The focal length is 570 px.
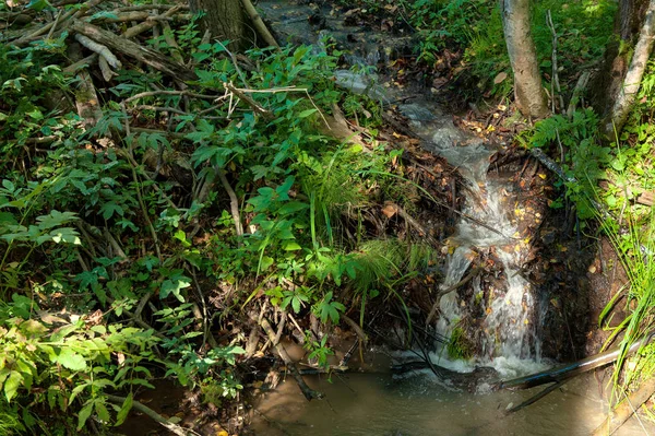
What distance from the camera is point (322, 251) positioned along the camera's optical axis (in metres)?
4.22

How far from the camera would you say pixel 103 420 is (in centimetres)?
287

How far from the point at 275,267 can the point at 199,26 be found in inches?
102

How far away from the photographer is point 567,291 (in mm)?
4641

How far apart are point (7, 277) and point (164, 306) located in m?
0.99

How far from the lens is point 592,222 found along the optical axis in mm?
4848

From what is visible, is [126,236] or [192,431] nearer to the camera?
[192,431]

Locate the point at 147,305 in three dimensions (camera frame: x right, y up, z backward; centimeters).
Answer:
(-129, -63, -411)

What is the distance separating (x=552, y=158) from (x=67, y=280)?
4.21 m

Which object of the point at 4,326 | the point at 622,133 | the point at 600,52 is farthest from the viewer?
the point at 600,52

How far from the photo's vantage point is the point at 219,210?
182 inches

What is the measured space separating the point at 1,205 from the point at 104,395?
1276 mm

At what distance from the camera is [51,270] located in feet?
12.7

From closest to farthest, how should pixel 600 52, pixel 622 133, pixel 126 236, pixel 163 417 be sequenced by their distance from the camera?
pixel 163 417
pixel 126 236
pixel 622 133
pixel 600 52

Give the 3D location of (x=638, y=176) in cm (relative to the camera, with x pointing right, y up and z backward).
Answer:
(265, 35, -488)

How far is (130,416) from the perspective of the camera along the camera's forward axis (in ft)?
12.2

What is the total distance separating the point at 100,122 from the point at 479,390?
3473 mm

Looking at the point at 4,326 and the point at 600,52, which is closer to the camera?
the point at 4,326

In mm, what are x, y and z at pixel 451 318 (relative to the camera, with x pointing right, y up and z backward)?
(1018, -825, -4699)

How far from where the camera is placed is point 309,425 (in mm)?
3906

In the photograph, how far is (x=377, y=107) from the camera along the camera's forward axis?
5586 millimetres

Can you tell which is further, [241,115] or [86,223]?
[241,115]

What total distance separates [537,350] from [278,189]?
8.05 ft
